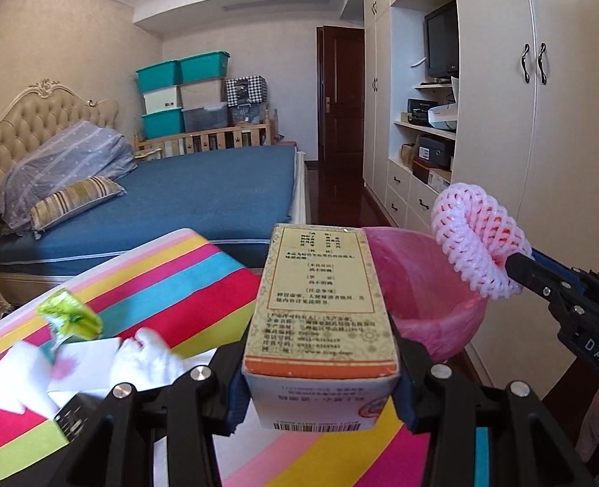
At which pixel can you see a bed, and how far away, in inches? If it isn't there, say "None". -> [206, 194], 43 inches
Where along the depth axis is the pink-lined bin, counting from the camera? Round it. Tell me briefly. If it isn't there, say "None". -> About 16 inches.
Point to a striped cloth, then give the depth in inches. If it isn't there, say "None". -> [152, 289], 14 inches
